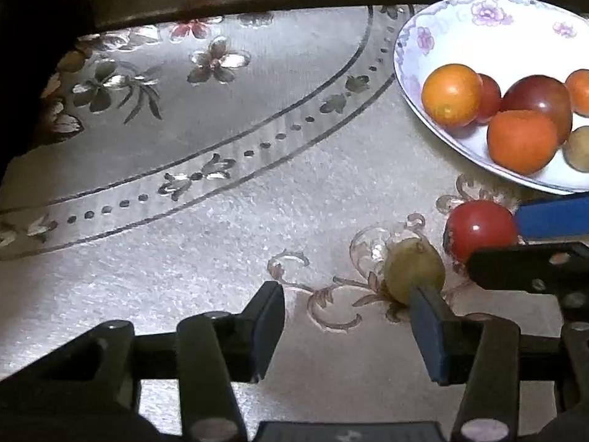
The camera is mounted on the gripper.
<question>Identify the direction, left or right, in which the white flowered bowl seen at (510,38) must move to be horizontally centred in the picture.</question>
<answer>Left</answer>
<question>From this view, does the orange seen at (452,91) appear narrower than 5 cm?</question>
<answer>Yes</answer>
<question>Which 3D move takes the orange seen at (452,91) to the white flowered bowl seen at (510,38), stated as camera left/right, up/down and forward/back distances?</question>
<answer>Right by 6.5 cm, up by 6.0 cm, forward by 8.8 cm</answer>
